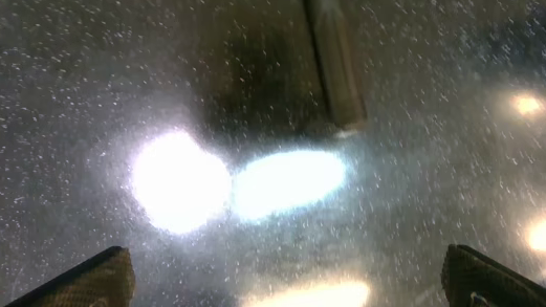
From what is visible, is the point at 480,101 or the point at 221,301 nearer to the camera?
the point at 480,101

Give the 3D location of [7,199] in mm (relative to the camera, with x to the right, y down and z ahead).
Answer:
(-132, 23, 176)

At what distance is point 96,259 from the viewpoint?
0.087 meters

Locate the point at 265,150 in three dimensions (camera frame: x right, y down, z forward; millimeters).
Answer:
(-3, -2, 174)

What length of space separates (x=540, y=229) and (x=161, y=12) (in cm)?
23.2

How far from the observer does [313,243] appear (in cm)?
18.7

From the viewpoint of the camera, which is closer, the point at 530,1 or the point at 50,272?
the point at 530,1

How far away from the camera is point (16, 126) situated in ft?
0.550

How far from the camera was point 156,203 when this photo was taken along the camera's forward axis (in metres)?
0.179

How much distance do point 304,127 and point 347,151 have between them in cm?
2.6

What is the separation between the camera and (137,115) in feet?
0.552

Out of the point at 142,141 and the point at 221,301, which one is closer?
the point at 142,141

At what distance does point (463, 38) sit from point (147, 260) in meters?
0.199

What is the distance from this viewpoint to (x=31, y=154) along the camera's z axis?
0.171m

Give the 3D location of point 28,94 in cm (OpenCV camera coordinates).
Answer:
(-11.4, -2.8, 16.4)

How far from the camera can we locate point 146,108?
16.8 centimetres

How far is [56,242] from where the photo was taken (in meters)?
0.182

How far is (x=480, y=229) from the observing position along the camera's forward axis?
0.615 ft

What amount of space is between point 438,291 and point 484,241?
0.127 feet

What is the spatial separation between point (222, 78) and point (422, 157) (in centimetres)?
11.1

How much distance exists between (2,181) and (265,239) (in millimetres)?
134
